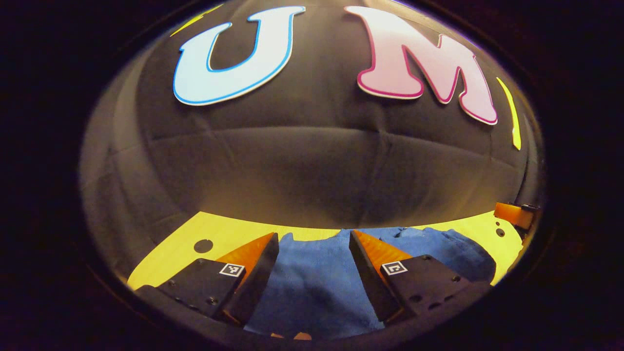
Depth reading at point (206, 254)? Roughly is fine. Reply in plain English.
Approximately 10 inches.
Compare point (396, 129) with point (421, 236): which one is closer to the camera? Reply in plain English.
Looks like point (396, 129).
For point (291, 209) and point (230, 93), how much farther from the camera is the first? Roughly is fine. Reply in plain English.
Around 5 inches deeper.
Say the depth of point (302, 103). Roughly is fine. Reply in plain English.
Approximately 9 inches.
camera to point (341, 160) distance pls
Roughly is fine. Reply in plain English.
Roughly 10 inches.
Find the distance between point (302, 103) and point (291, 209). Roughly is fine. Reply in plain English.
The distance is about 10 inches.
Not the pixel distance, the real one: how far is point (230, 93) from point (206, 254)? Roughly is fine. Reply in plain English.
Approximately 15 inches.
